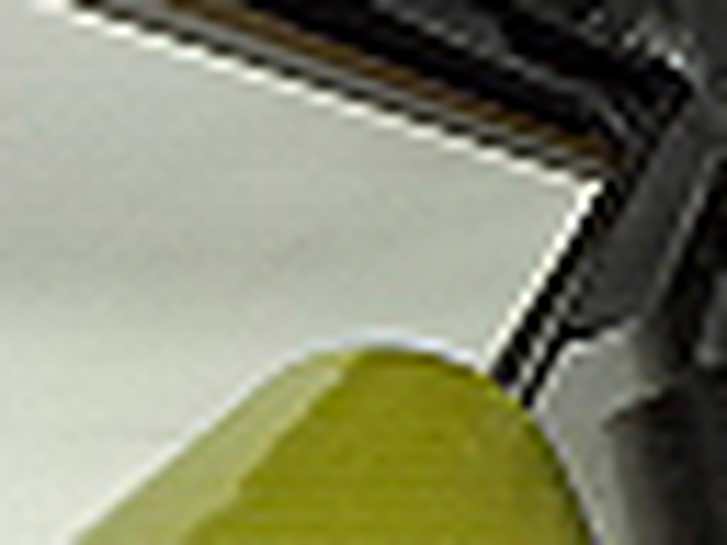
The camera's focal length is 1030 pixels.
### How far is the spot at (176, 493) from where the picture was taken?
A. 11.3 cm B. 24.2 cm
A

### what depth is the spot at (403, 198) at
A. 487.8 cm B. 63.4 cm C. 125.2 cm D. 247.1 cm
B

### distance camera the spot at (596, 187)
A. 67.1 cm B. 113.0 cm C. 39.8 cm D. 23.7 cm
A

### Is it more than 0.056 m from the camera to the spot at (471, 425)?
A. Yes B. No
A

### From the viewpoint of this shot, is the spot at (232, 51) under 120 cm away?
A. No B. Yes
B

